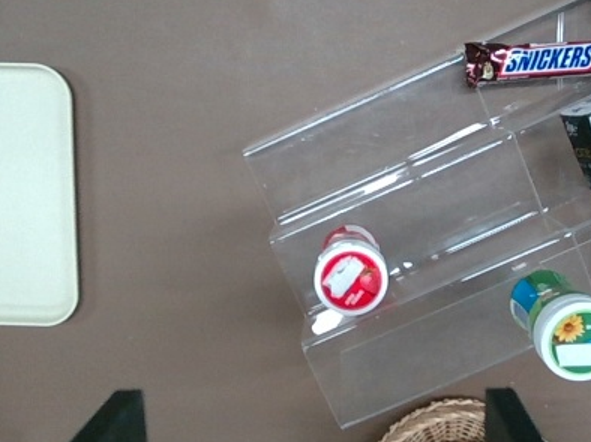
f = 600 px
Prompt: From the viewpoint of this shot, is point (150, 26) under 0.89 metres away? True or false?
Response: True.

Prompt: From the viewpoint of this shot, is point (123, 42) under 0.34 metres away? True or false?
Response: False.

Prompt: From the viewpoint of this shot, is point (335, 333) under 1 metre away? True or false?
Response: True.

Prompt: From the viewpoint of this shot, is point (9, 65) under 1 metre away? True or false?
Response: True.

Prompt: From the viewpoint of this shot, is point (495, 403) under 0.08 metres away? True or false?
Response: False.

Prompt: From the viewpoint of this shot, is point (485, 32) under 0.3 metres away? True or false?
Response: False.

